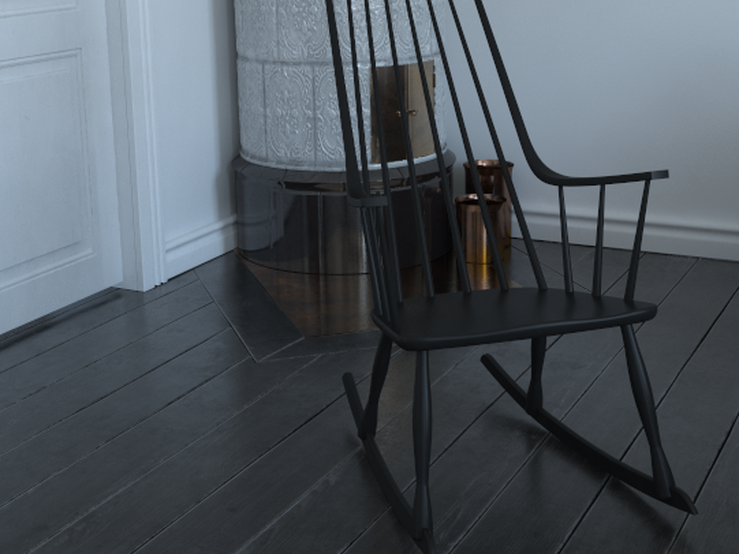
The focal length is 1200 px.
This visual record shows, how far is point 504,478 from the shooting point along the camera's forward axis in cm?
250

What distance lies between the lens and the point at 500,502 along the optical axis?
240 cm

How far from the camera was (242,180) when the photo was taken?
3.99m

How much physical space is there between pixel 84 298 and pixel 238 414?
3.25 feet

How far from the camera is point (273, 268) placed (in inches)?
156

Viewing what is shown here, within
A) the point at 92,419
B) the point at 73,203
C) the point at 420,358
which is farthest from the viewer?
the point at 73,203

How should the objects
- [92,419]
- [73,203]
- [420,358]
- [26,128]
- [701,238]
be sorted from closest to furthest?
[420,358] < [92,419] < [26,128] < [73,203] < [701,238]

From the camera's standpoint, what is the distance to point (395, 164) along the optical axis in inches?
151

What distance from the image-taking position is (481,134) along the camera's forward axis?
4249mm

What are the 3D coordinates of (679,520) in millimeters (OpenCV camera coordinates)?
(579, 453, 2330)

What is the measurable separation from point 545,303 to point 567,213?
1.78m

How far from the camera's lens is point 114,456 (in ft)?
8.57

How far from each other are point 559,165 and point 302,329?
126 cm

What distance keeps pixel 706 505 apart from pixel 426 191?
175 centimetres

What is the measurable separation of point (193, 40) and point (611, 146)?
144cm

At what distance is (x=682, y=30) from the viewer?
12.6 feet

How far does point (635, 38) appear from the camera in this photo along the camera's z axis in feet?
12.8

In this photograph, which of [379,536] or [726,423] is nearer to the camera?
[379,536]

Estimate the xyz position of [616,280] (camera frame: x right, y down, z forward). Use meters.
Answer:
(0.76, 0.01, 3.79)

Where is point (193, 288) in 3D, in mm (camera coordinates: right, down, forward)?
(-554, 35, 3768)

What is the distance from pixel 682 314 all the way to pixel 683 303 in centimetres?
10

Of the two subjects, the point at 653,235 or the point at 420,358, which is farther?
the point at 653,235

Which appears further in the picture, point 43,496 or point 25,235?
point 25,235
